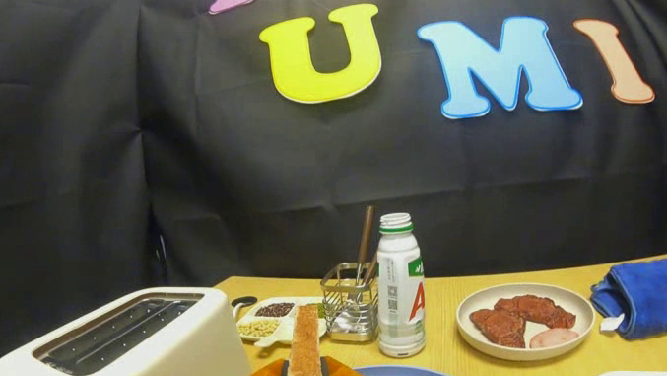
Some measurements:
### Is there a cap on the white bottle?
No, it's open.

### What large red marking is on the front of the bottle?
A letter A

### What is the Euclidean distance between pixel column 373, row 143 and the white toaster near column 122, row 369?
I get 65.3 centimeters.

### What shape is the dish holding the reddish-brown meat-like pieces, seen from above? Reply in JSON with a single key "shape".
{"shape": "round"}

